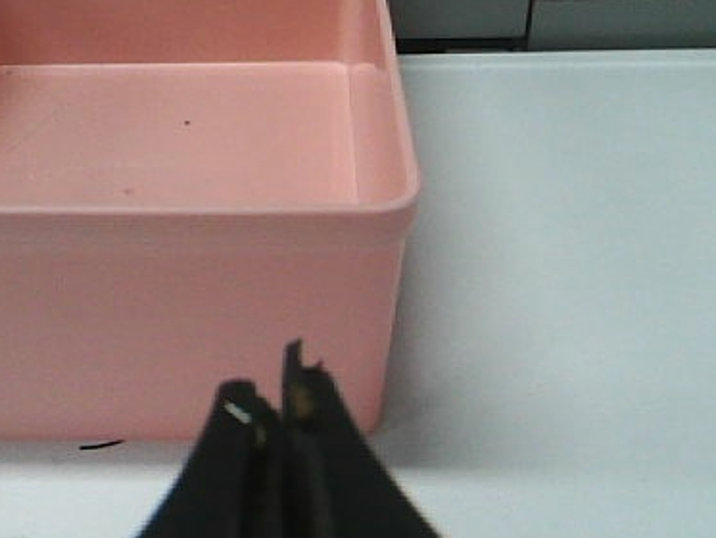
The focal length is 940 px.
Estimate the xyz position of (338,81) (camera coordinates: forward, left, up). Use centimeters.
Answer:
(54.1, 1.1, 10.8)

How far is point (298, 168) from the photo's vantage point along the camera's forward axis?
0.467m

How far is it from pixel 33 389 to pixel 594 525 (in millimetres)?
180

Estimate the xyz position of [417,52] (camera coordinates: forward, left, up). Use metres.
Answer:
(0.593, -0.038, 0.136)

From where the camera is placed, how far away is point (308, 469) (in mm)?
92

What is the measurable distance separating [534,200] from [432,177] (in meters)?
0.050

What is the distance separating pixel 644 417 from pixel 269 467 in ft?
0.895

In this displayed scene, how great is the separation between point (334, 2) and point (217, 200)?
0.164m

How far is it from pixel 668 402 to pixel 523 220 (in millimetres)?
116

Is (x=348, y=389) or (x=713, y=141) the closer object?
(x=348, y=389)

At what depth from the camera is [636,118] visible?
1.697 feet

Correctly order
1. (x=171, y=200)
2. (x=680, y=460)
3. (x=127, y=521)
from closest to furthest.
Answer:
(x=127, y=521), (x=680, y=460), (x=171, y=200)

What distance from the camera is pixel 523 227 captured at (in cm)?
43.4

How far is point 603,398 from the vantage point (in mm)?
350

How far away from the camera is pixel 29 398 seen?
304mm

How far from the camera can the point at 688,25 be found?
1.922 ft

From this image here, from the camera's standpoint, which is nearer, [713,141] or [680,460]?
[680,460]

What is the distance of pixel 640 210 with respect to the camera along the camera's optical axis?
0.447 metres

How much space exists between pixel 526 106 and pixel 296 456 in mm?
455

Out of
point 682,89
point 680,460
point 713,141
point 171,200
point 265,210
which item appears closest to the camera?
point 265,210

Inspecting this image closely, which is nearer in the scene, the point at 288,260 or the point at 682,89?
the point at 288,260

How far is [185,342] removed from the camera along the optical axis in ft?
0.951

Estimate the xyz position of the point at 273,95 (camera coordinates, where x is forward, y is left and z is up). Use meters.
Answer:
(0.527, 0.047, 0.098)
